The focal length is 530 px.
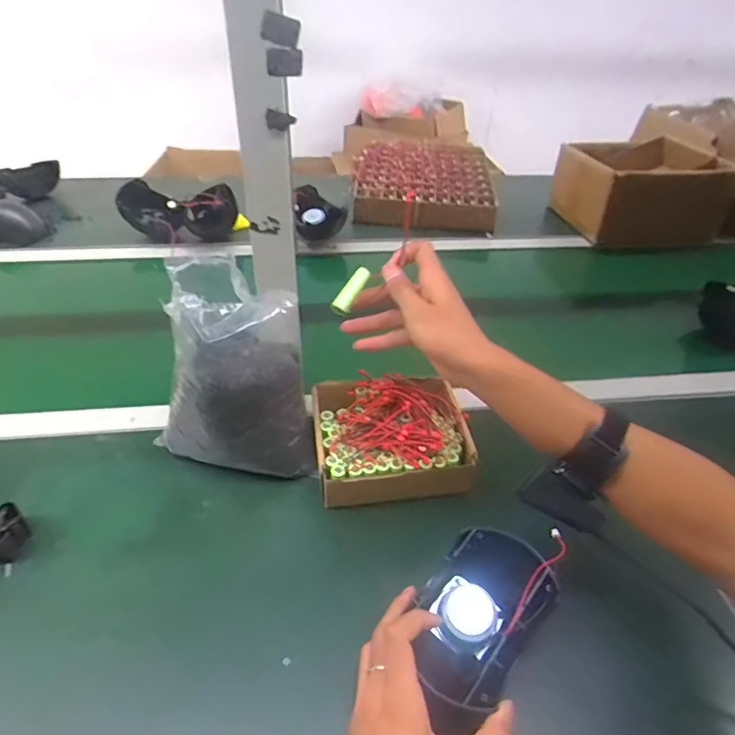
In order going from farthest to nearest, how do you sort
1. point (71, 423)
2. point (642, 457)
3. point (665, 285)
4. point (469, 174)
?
point (469, 174) > point (665, 285) > point (71, 423) > point (642, 457)

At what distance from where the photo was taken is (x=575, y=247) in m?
1.03

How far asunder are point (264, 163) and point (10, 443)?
43.7 cm

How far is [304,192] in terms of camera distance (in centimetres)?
101.8

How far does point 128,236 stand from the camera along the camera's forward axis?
998 millimetres

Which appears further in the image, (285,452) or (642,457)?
(285,452)

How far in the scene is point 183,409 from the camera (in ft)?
1.75

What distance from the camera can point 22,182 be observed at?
3.664 ft

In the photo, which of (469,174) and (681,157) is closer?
(681,157)

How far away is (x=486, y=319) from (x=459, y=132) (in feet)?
4.29

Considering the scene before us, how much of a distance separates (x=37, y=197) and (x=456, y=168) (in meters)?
0.93

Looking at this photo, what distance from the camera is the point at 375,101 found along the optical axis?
201.2cm

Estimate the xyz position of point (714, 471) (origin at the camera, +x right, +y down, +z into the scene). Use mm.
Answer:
(271, 81, 414)

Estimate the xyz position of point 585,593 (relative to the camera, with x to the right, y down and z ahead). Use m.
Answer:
(0.204, 0.211, 0.494)

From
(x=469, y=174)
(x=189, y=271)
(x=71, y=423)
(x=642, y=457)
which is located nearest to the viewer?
(x=642, y=457)

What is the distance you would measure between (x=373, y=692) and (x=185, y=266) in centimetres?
40.6

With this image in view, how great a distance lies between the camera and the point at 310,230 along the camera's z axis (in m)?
1.01

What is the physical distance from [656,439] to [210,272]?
0.43m

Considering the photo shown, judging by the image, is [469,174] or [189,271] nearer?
[189,271]

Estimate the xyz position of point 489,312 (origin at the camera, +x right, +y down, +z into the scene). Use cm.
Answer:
(24.3, -10.9, 105.3)

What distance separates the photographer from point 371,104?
2011 mm

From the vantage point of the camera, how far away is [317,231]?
1017 mm

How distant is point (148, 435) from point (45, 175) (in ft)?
2.75
